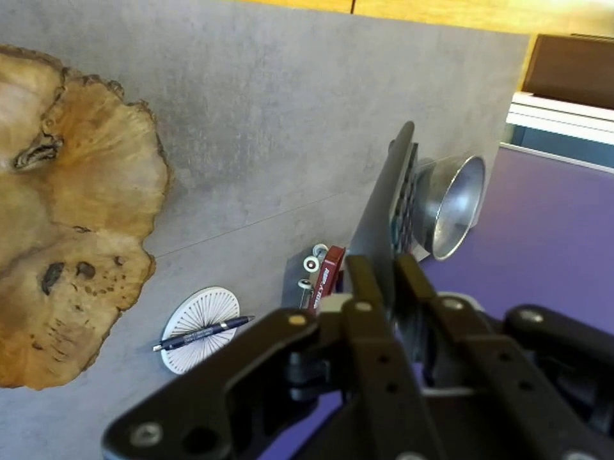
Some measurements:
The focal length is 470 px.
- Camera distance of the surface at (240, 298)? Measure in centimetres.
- 55.2 centimetres
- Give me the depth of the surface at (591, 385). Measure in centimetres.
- 10.9 centimetres
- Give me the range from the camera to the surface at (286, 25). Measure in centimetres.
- 45.6 centimetres
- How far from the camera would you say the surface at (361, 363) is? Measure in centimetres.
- 9.6 centimetres
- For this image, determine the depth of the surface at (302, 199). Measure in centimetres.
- 58.1 centimetres
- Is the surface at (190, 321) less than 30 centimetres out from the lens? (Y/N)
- N
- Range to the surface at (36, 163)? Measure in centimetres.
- 27.8 centimetres
